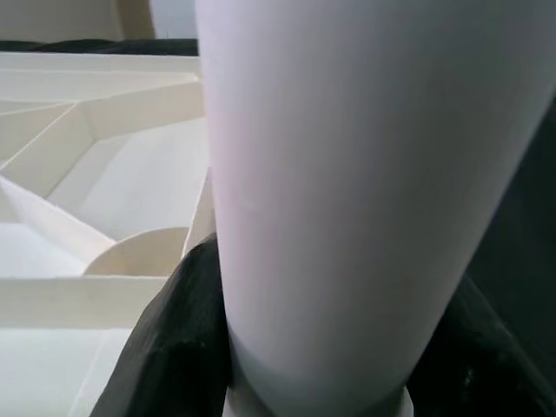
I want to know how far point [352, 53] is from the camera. about 4 centimeters
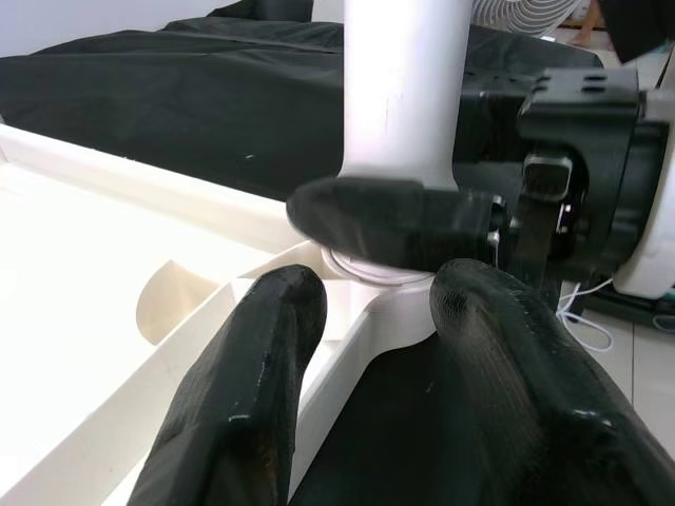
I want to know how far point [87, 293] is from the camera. about 19 centimeters
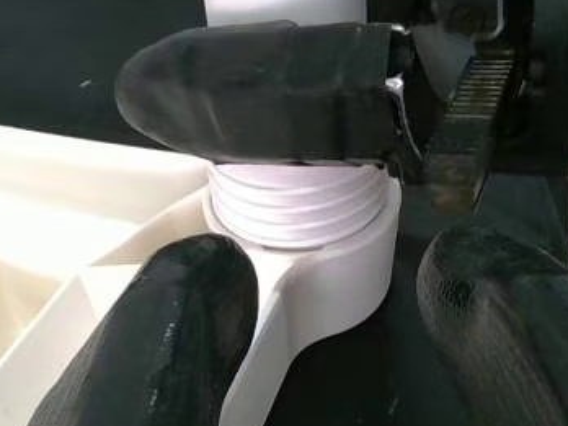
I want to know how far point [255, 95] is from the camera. about 13 centimeters
